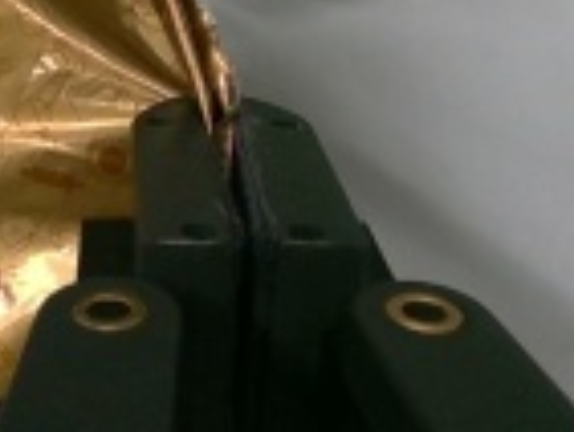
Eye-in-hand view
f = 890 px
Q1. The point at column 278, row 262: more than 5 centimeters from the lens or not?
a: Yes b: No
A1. a: Yes

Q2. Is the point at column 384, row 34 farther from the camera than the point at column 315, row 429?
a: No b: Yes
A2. b: Yes

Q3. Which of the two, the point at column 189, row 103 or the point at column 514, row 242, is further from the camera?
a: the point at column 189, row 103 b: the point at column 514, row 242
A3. b: the point at column 514, row 242

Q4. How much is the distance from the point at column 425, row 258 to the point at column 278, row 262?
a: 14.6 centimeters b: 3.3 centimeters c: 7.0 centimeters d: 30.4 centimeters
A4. c: 7.0 centimeters

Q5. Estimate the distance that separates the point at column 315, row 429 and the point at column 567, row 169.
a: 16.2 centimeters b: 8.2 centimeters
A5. b: 8.2 centimeters

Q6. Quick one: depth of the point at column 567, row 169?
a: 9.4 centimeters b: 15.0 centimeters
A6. b: 15.0 centimeters

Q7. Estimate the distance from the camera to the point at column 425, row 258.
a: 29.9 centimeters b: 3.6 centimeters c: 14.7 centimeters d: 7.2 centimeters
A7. c: 14.7 centimeters

